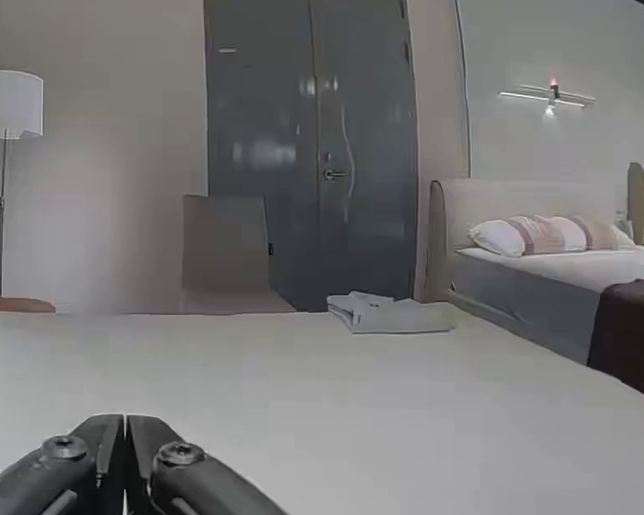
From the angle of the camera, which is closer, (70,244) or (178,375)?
(178,375)

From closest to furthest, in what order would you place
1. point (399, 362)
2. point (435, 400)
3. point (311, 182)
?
point (435, 400)
point (399, 362)
point (311, 182)

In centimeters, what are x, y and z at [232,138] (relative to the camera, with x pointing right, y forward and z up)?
(-53.5, 284.2, 73.7)

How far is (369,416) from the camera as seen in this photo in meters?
0.787

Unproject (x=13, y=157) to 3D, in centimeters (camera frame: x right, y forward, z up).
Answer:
(-181.8, 234.6, 61.0)

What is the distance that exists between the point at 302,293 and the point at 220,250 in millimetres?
1202

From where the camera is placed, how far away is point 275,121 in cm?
292.4

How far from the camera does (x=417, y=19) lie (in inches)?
125.21

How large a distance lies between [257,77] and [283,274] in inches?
50.16

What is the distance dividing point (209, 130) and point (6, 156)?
128.9 centimetres

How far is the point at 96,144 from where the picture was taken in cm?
253.5

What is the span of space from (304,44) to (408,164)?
41.96 inches

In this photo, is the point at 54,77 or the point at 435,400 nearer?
the point at 435,400

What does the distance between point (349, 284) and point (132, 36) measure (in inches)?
84.60

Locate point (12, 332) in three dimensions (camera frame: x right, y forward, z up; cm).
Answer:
(-76.7, 100.2, -20.8)

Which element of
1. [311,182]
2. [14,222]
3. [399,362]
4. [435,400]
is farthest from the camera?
[311,182]

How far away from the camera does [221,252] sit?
6.609 feet

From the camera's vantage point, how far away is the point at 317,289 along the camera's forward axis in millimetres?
3181

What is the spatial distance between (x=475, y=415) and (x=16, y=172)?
2718 mm

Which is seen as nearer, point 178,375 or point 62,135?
point 178,375

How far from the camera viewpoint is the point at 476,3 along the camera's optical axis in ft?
10.851

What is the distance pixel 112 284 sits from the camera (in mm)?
2663

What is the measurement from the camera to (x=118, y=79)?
2.539m
